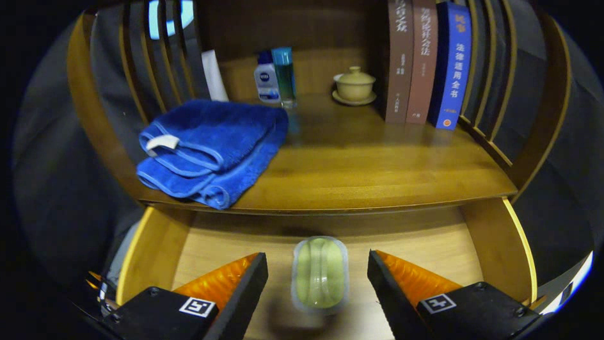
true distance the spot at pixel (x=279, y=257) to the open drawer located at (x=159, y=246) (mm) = 194
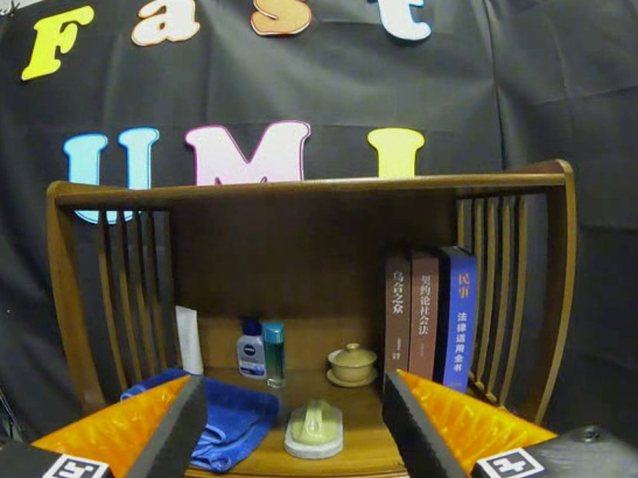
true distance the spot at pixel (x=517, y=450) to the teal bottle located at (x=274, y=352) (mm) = 598
